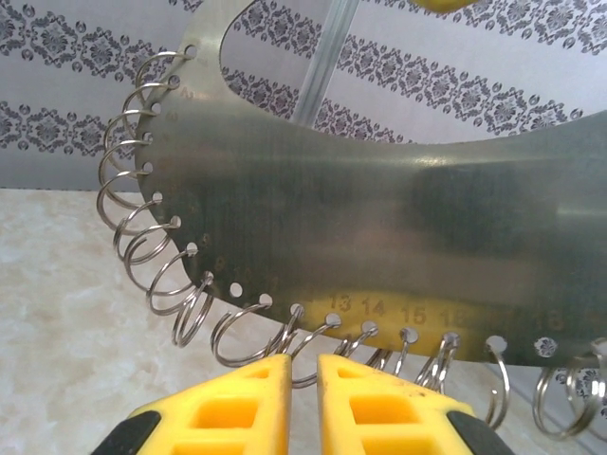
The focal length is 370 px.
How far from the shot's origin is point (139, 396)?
12.79 inches

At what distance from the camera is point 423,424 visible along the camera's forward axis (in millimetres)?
61

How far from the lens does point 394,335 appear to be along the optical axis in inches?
3.50

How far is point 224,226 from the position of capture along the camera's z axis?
9.7cm

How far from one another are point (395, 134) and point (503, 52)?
0.211 metres

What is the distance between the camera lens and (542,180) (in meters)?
0.076

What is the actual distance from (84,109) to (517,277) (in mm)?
674

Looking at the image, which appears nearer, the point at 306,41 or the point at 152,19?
the point at 152,19

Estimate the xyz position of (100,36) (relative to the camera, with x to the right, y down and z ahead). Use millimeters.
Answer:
(-302, -289, 547)

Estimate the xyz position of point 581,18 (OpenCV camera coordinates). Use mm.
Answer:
(376, -288, 501)

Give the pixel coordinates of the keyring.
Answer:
(379, 246)

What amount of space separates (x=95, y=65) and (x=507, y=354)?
666mm

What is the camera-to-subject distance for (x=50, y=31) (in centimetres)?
51.1

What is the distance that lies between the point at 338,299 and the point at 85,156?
66.8 cm

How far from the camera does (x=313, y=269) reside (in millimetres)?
92

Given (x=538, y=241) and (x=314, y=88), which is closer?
(x=538, y=241)

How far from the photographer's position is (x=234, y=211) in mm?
96

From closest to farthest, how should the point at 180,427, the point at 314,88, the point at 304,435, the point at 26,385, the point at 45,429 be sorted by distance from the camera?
the point at 180,427, the point at 45,429, the point at 26,385, the point at 304,435, the point at 314,88
